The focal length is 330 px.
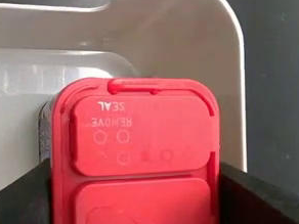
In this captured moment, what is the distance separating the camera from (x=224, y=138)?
113 mm

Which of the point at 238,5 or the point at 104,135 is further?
the point at 238,5

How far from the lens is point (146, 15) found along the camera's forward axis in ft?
0.466

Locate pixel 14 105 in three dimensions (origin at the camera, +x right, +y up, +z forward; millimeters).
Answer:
(-72, 3, 169)

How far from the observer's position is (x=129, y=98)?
0.264 feet

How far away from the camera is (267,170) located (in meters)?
0.219

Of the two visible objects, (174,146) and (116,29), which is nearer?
(174,146)

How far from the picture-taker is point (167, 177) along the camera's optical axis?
8.6 centimetres

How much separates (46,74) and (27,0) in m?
0.043

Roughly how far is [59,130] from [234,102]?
6.6 cm

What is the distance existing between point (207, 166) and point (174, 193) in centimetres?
1.2

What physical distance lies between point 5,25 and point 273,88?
0.167 m

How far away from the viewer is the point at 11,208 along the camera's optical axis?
0.219 ft

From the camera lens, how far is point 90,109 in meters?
0.078

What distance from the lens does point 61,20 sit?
14.5 cm

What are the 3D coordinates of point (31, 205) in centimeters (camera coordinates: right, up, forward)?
(-2.6, -2.1, 7.0)

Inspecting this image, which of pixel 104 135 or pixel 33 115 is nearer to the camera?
pixel 104 135

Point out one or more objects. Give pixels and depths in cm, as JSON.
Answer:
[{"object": "red-lidded spice tin", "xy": [135, 176], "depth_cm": 8.0}]
